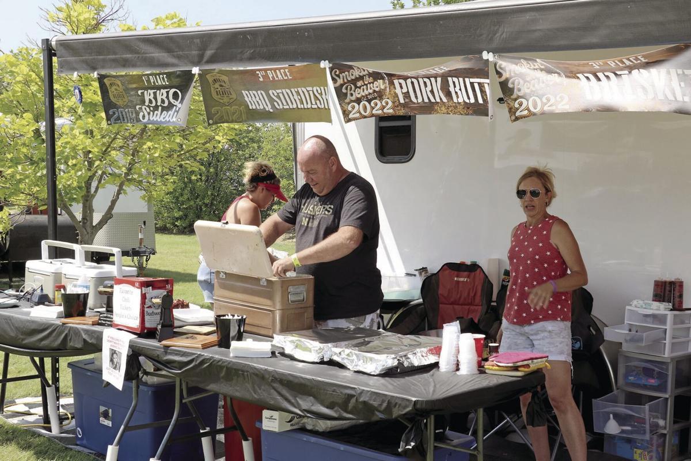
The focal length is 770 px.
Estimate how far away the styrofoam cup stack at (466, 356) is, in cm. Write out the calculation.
Edges: (468, 333), (468, 374)
Real size ≈ 15.7 cm
Size in the image = 374 − 333 = 41 px
Distance = focal length × real size ÷ size in the image = 770 × 15.7 ÷ 41 = 294.9 cm
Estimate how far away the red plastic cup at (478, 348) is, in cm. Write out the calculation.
Edges: (478, 333), (478, 367)
Real size ≈ 13.1 cm
Size in the image = 367 − 333 = 34 px
Distance = focal length × real size ÷ size in the image = 770 × 13.1 ÷ 34 = 296.7 cm
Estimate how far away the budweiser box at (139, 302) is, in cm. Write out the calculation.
Edges: (112, 293), (172, 293)
Real size ≈ 29.2 cm
Size in the image = 172 − 112 = 60 px
Distance = focal length × real size ÷ size in the image = 770 × 29.2 ÷ 60 = 374.7 cm
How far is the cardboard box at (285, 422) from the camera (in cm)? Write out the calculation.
Edges: (261, 418), (302, 424)
Real size ≈ 17.8 cm
Size in the image = √((302 − 261)² + (424 − 418)²) = 41 px
Distance = focal length × real size ÷ size in the image = 770 × 17.8 ÷ 41 = 334.3 cm
